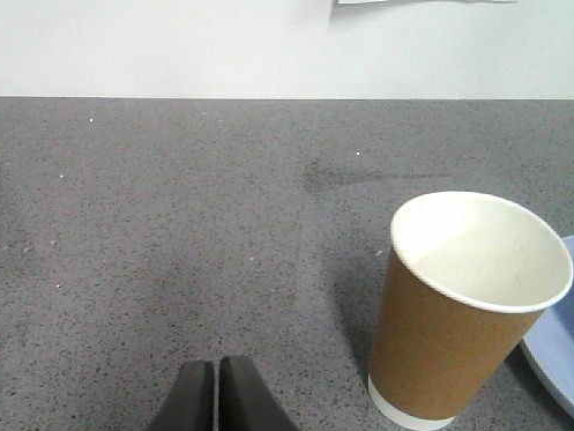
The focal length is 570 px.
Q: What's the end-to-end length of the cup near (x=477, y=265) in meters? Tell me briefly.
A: Estimated 0.138 meters.
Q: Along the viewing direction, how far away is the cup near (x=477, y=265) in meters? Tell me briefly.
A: 0.331 meters or so.
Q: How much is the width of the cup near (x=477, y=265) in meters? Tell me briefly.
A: I'd say 0.076 meters.
